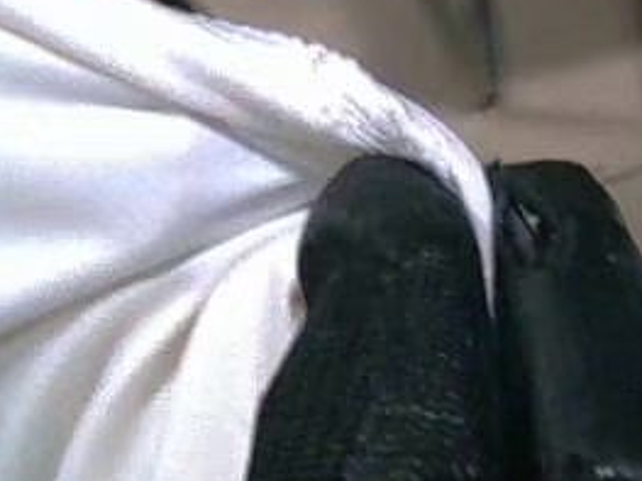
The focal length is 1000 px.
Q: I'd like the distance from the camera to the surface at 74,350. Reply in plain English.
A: The surface at 74,350 has a depth from the camera of 113 millimetres.
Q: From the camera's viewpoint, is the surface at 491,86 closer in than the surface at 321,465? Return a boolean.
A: False
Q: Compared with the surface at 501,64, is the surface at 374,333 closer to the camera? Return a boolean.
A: True
